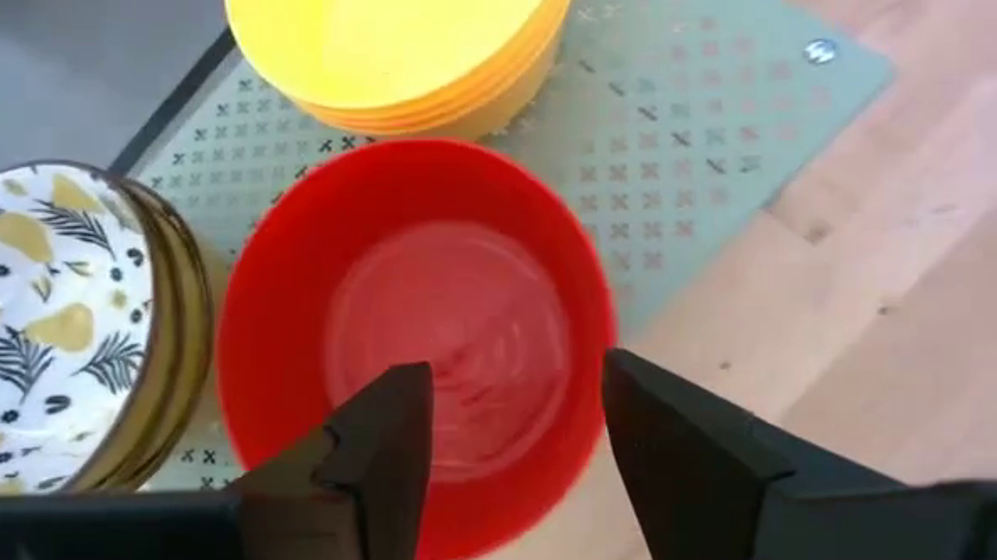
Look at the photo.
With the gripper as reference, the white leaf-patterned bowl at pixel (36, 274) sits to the left.
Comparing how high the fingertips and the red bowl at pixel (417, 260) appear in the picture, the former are lower.
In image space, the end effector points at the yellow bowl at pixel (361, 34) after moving up.
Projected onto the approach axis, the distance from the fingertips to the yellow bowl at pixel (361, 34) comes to 0.14 meters.
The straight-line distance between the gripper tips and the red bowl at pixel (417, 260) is 0.09 meters.
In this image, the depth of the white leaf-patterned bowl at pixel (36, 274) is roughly 0.22 meters.
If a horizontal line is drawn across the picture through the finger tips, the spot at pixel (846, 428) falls below it.
